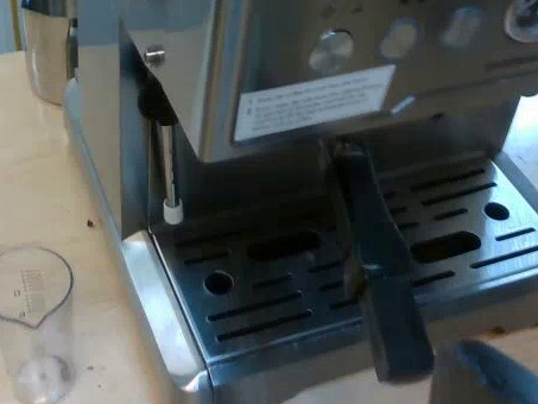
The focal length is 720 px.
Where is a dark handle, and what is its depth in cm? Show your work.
Pixel: (378, 257)
Endpoints: (344, 268), (409, 254)
Apparent size = sqrt((409 - 344)**2 + (268 - 254)**2) = 66 px
Actual size ~ 2.8 cm
Distance = focal length * actual size / apparent size = 720 * 2.8 / 66 = 30.5 cm
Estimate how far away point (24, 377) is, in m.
0.440
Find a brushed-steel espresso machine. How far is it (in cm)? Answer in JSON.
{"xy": [291, 106], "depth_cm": 29.5}
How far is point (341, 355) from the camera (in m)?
0.460
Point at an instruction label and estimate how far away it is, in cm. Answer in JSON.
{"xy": [315, 102], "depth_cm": 29.8}
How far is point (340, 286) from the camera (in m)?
0.480
